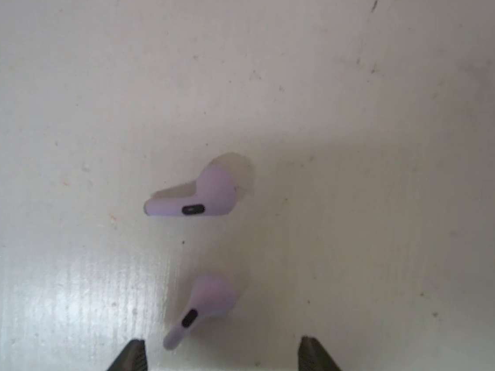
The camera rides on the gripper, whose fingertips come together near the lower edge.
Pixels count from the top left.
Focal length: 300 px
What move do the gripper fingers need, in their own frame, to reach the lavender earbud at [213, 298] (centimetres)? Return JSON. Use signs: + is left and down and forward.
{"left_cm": 0, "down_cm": 0, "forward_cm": 2}
